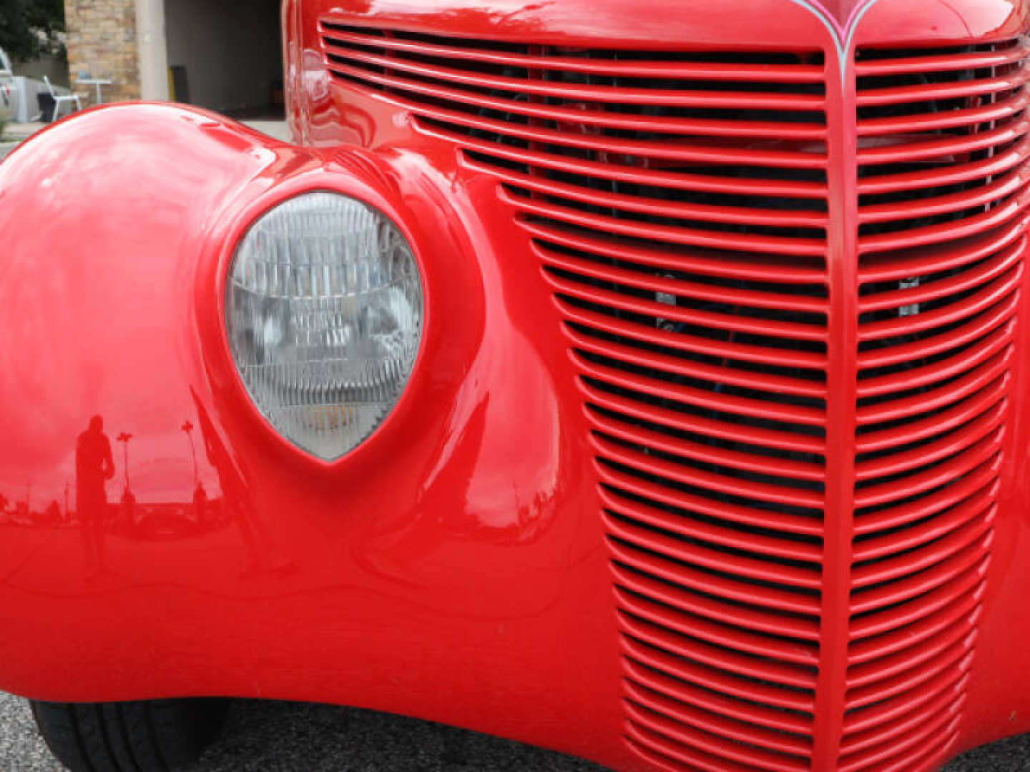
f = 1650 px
Estimate the distance from the camera to the headlight lens.
1.50 m.
Length of the straight line joining the surface at 606,462 and the headlight lens at 323,319?
0.29 m.
Say how far the surface at 984,145 is from the surface at 586,164.
0.37 m.
